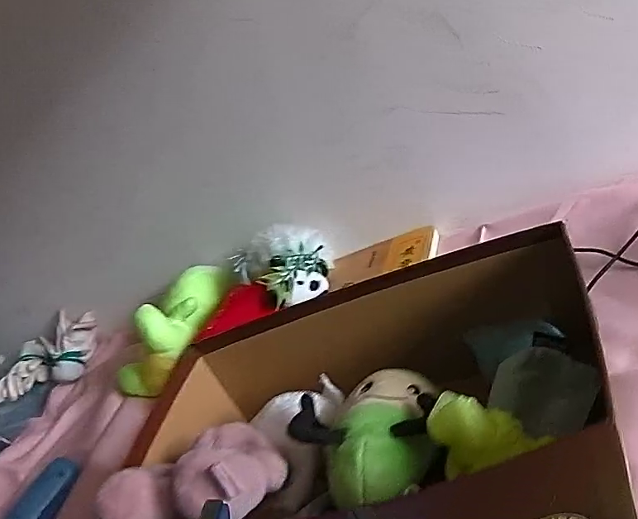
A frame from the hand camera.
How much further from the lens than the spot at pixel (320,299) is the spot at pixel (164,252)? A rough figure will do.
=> 14 inches, approximately.
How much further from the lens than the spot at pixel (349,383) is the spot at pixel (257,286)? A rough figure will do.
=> 9 inches, approximately.
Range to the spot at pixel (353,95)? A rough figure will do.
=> Approximately 26 inches.
